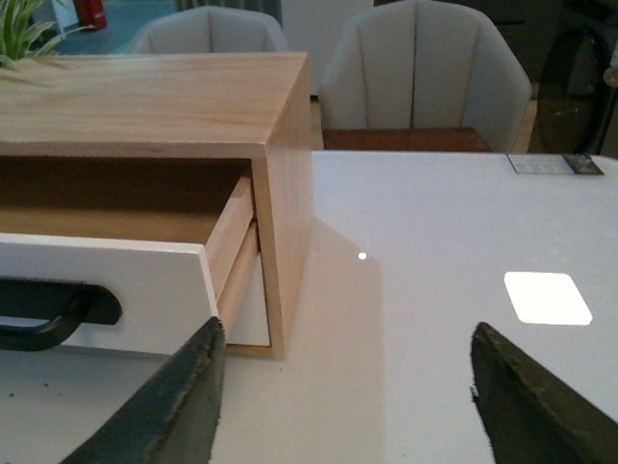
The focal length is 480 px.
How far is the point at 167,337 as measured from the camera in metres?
0.27

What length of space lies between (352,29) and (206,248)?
3.278ft

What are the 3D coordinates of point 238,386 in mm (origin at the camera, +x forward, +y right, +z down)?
(421, -62, 136)

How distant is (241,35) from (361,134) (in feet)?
1.27

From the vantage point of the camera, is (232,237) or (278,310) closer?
(232,237)

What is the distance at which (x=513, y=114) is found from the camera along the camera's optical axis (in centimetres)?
108.0

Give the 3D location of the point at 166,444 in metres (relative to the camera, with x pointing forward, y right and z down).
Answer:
(0.068, -0.020, 0.030)

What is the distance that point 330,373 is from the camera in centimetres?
43.5

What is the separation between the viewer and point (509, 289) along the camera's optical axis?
53.3 cm

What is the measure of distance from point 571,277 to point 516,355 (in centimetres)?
53.4

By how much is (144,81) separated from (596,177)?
26.80 inches

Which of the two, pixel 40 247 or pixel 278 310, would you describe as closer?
pixel 40 247

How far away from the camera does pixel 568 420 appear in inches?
2.78

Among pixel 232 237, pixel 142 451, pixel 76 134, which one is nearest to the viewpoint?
pixel 142 451

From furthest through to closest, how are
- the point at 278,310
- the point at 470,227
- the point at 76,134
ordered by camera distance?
the point at 470,227, the point at 278,310, the point at 76,134

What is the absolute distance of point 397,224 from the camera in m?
0.65

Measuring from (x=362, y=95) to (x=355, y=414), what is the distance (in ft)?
2.99

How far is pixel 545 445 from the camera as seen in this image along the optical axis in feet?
0.24

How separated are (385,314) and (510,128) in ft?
2.53

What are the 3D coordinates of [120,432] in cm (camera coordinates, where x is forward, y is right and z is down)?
(6.7, -2.7, 2.8)

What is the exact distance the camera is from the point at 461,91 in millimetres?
1157

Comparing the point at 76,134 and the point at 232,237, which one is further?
the point at 76,134

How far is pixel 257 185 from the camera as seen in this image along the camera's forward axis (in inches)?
13.21
